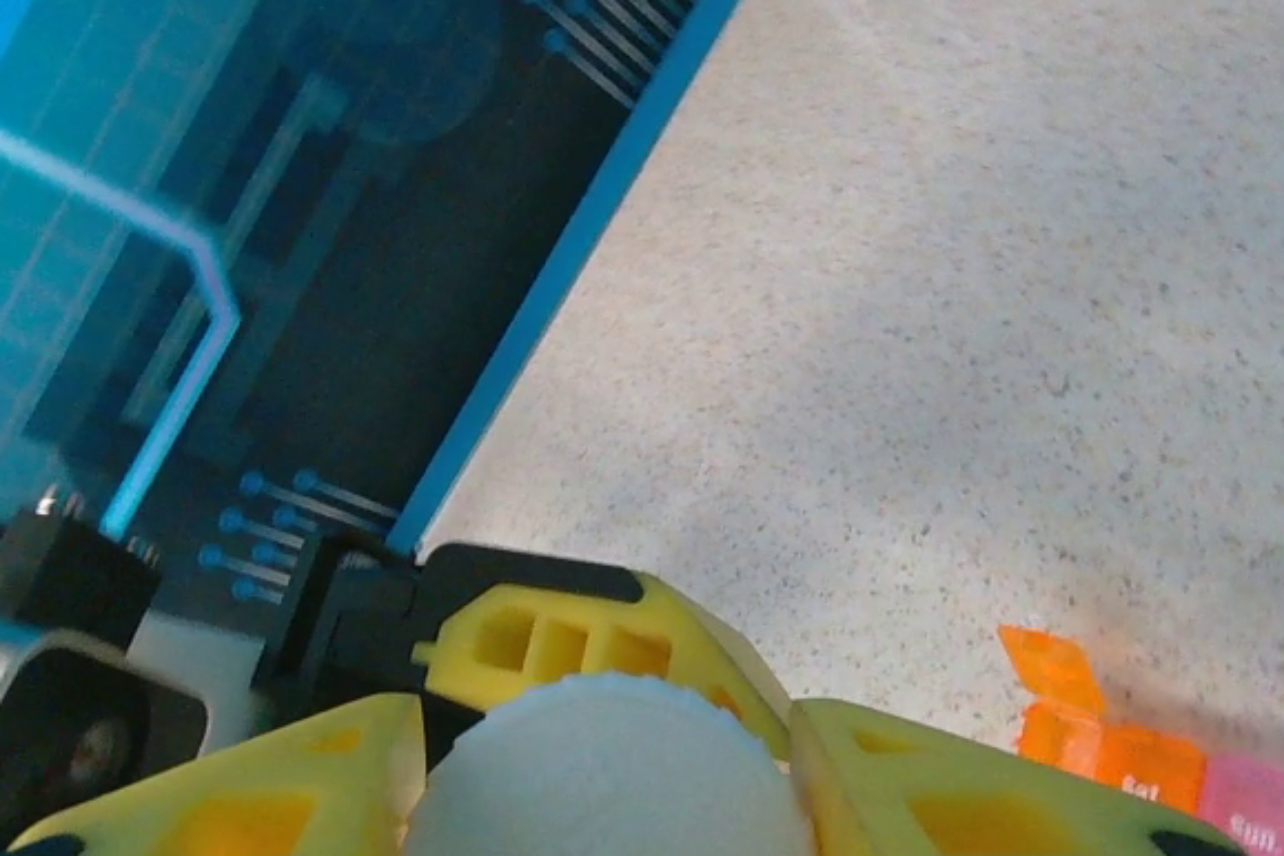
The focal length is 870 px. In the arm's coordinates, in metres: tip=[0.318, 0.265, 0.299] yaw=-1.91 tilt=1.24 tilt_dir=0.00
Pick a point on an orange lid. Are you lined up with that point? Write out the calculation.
Orange lid: at (1054, 670)
Where the gripper would land if lowered straight down: (610, 741)
Error right in the picture ≈ -0.025 m, after correcting for the viewing angle (in raw pixels, the point is right of the landing spot)
Error up in the picture ≈ 0.078 m
Picture right, in the arm's axes = (cos(yaw), sin(yaw)) = (cos(-1.91), sin(-1.91)) = (-0.333, -0.943)
Picture up, in the arm's axes = (-sin(yaw), cos(yaw)) = (0.943, -0.333)
Move = error right * picture right + error up * picture up = -0.025 * (-0.333, -0.943) + 0.078 * (0.943, -0.333) = (0.082, -0.002) m
Goal = tip + move = (0.318, 0.265) + (0.082, -0.002) = (0.400, 0.263) m
Distance to move = sqrt(0.082^2 + (-0.002)^2) = 0.082 m
Lined up (within 0.02 m)? 0.082 >= 0.02, so no
